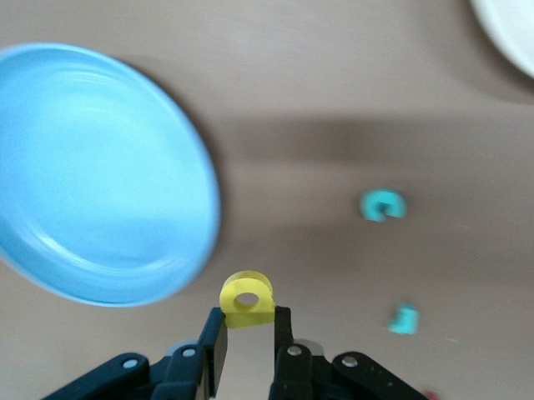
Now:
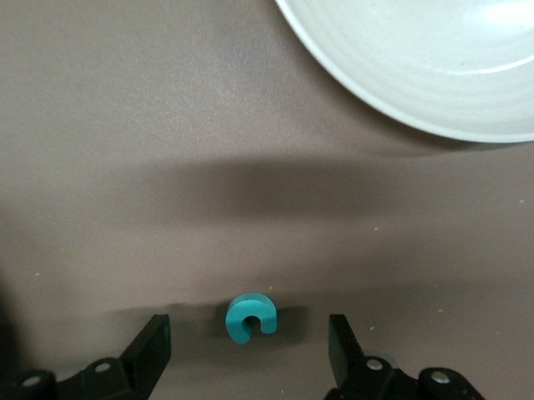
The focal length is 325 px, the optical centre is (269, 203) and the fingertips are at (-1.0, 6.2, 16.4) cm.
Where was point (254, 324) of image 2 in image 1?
[387, 208]
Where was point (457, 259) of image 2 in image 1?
out of view
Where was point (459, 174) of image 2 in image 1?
out of view
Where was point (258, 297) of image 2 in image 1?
[390, 191]
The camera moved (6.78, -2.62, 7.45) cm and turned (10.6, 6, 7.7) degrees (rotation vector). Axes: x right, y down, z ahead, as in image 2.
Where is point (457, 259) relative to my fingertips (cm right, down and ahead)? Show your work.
In image 1: out of view, so can't triangulate
Depth by eye: about 16.0 cm
Right of the camera: about 9.4 cm
Down from the camera: about 2.8 cm
From the fingertips = (right, down, depth) - fingertips = (9.4, 2.8, 16.0) - (-1.0, 6.2, 16.4) = (10.4, -3.4, -0.4) cm
Would closing now pinch that exact spot? no
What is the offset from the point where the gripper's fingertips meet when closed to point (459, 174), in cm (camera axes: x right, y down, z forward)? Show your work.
In image 1: out of view, so can't triangulate
Depth by eye: about 15.2 cm
Right of the camera = (x - centre x) * depth / focal length = (459 - 269) * 15.2 / 325 = 8.9 cm
Down from the camera = (y - centre y) * depth / focal length = (174 - 203) * 15.2 / 325 = -1.4 cm
From the fingertips = (right, down, depth) - fingertips = (8.9, -1.4, 15.2) - (-1.0, 6.2, 16.4) = (9.9, -7.6, -1.2) cm
Would closing now pinch that exact spot? no
